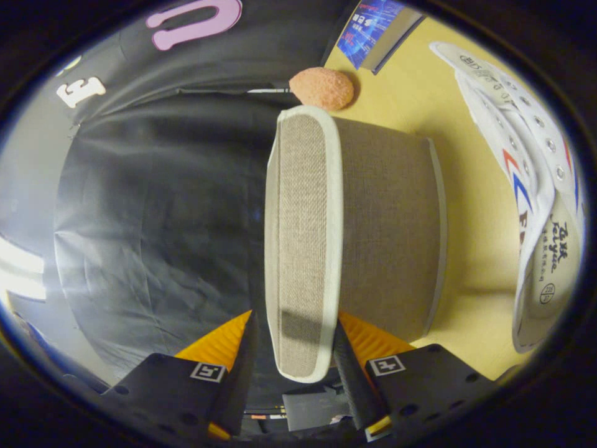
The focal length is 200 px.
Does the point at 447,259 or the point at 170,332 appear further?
the point at 170,332

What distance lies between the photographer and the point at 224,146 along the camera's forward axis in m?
0.66

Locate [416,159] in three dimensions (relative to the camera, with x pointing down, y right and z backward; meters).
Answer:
(-0.075, 0.119, -0.171)

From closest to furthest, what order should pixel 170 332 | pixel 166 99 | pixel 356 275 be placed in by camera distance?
pixel 356 275, pixel 170 332, pixel 166 99

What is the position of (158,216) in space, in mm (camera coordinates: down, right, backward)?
(-35, -463, -566)

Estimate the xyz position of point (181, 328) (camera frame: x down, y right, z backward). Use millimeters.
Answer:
(404, -397, -521)

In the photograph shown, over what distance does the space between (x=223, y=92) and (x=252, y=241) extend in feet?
2.42

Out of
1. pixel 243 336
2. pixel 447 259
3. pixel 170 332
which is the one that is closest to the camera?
pixel 243 336

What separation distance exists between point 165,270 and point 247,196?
39.1 cm

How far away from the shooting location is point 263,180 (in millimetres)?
669

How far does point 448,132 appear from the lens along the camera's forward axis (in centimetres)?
15.7

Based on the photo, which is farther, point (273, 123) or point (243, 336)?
point (273, 123)

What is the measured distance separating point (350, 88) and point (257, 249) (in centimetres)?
56.3

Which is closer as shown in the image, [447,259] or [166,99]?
[447,259]

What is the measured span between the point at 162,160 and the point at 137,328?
740mm

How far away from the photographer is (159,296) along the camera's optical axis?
52.1 cm

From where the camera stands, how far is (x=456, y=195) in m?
0.17

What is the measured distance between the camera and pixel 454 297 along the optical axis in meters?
0.17

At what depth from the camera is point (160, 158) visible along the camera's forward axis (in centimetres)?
59.9

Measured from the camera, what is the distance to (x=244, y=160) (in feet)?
2.18

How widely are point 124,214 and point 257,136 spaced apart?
0.60 metres

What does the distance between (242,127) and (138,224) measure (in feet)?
1.82

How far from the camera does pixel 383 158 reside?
0.15 metres
